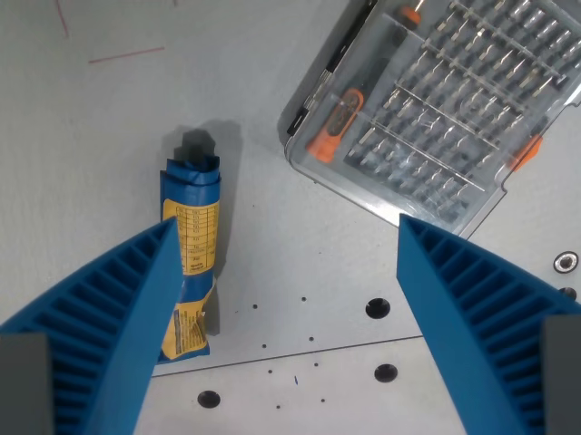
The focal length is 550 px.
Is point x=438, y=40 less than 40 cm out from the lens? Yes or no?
Yes.
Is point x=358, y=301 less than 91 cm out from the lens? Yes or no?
Yes.
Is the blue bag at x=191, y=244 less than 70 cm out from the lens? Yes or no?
Yes.
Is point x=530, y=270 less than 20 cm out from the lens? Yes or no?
No.
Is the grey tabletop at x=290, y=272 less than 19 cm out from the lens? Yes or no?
No.
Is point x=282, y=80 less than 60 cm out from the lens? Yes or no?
Yes.
